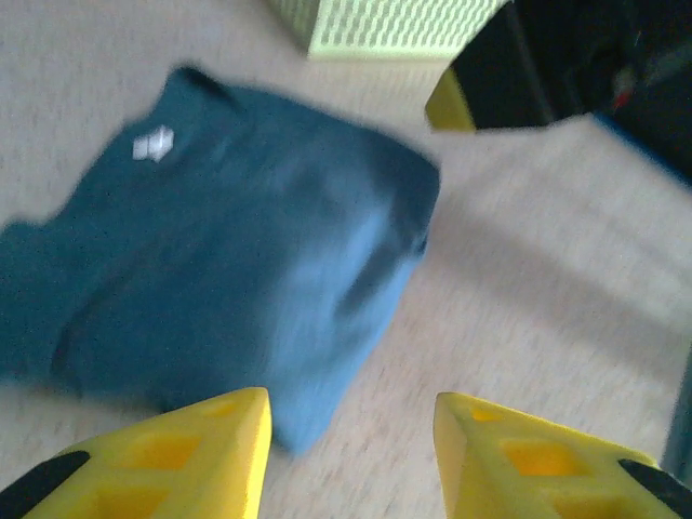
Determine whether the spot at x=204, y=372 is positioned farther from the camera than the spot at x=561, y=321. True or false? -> false
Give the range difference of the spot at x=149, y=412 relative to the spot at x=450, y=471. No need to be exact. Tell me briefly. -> Roughly 110 millimetres farther from the camera.
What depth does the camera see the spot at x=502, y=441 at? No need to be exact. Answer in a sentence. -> The depth is 69 millimetres.
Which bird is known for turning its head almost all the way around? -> The owl.
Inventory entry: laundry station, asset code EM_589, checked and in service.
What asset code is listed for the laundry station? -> The asset code listed is EM_589.
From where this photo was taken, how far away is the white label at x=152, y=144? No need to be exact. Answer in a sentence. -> The camera is 210 millimetres from the white label at x=152, y=144.
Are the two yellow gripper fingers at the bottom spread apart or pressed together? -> The two yellow fingers are spread apart.
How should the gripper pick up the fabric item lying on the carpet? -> Pinch a fold of the fabric gently and lift it straight up so it doesn't drag.
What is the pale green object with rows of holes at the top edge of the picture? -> A plastic basket.
